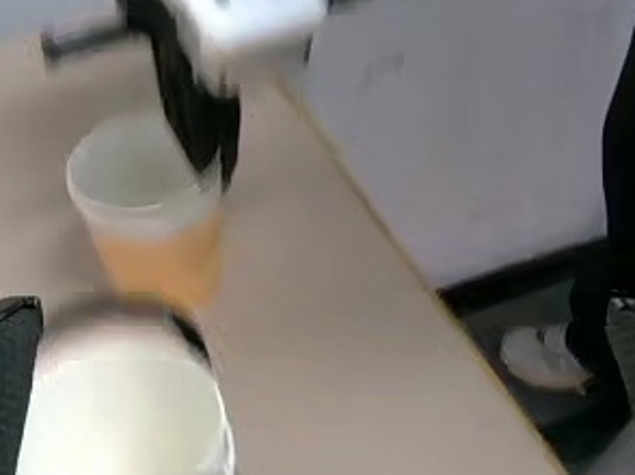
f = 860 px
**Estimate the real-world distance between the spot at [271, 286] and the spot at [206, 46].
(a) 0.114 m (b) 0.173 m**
b

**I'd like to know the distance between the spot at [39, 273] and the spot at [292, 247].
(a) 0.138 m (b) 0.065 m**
a

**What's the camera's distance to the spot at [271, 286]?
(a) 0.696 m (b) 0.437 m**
b

